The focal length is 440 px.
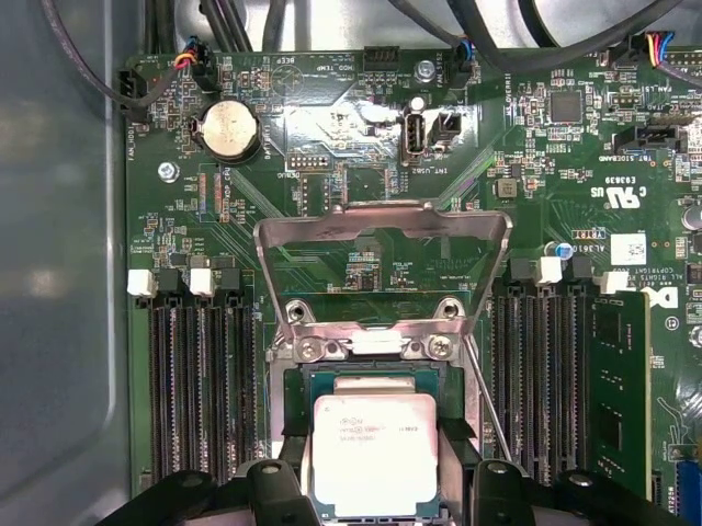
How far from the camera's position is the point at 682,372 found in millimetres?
160

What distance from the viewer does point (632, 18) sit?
0.493 feet

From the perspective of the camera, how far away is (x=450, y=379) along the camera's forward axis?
0.522 ft

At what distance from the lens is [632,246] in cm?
16.0

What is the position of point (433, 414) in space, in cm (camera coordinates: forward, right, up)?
(15.0, 2.9, -5.1)

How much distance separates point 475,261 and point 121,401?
5.52 inches

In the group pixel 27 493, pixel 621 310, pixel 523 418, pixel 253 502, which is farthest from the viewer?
pixel 523 418

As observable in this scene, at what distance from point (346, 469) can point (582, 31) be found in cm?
19.3

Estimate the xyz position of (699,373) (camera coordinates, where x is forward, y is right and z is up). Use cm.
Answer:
(16.0, 13.0, -3.9)

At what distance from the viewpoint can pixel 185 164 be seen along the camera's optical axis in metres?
0.161

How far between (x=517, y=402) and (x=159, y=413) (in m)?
0.132

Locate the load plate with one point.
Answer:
(377, 221)

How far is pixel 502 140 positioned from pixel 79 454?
0.180m

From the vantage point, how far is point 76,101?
0.448 ft

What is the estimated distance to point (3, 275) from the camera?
0.352 ft

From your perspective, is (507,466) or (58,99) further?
(58,99)

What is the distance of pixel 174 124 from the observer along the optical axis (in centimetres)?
16.1

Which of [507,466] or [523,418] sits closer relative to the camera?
[507,466]
